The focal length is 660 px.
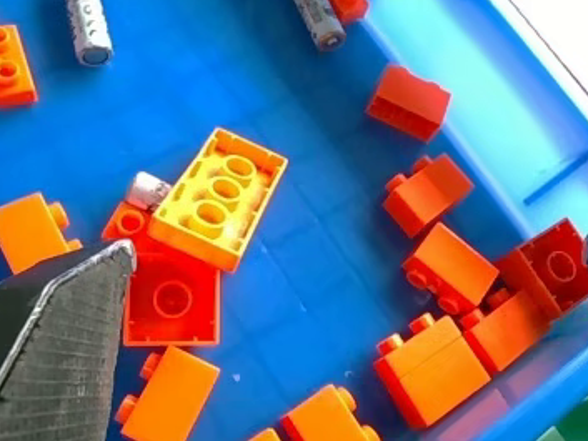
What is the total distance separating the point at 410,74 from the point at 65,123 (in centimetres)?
13.4

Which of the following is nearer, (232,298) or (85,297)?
(85,297)

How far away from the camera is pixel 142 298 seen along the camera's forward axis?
0.208 m

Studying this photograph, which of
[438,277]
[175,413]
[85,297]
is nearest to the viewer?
[85,297]

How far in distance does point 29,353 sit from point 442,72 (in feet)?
0.749

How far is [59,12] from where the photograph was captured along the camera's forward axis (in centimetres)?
25.3

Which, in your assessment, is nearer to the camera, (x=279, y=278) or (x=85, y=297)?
(x=85, y=297)

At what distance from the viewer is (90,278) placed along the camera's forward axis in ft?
0.282

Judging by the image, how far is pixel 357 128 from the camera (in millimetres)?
264

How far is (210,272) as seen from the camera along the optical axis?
8.37 inches

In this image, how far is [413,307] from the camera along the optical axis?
23.8cm

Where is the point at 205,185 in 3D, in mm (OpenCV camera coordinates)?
(-30, -12, 223)

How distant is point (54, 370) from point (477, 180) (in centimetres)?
21.7

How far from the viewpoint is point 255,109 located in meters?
0.258

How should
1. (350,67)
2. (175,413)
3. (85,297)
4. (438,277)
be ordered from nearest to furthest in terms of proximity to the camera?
(85,297) → (175,413) → (438,277) → (350,67)

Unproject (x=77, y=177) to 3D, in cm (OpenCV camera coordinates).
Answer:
(-7.5, -1.5, 23.0)

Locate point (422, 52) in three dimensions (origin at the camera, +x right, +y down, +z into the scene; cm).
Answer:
(5.3, -6.9, 26.8)

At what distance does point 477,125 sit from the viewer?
0.859ft

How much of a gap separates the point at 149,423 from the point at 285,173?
10.3 centimetres

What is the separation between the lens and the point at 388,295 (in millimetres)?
239

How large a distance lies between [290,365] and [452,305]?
62 mm

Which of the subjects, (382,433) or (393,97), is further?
(393,97)

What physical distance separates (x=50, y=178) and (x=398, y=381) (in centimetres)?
13.6
